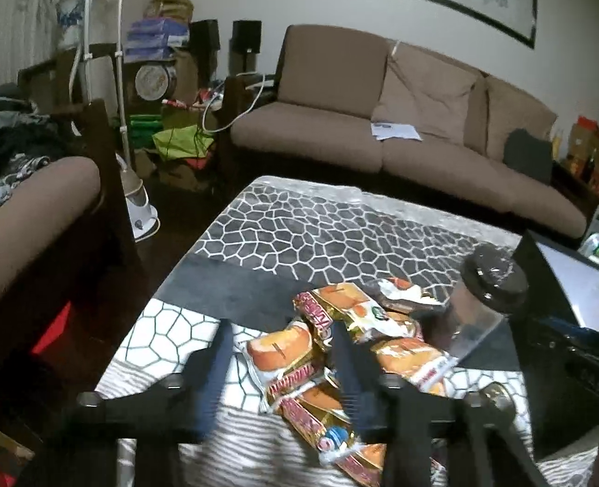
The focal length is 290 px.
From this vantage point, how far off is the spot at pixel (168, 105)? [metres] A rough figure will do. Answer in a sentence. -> The camera sees the spot at pixel (168, 105) at a depth of 1.16 metres.
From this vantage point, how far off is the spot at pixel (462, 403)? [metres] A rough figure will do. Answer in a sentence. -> The camera sees the spot at pixel (462, 403) at a depth of 0.07 metres.
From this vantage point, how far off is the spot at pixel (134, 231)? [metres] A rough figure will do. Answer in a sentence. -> The camera sees the spot at pixel (134, 231) at a depth of 1.00 metres.
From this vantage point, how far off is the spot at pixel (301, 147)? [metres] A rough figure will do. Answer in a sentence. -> The camera sees the spot at pixel (301, 147) at a depth of 1.04 metres.
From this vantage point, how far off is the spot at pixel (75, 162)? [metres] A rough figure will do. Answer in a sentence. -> The camera sees the spot at pixel (75, 162) at a depth of 0.58 metres.
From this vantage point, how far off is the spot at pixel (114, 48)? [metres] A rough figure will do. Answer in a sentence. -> The camera sees the spot at pixel (114, 48) at a depth of 0.75 metres.
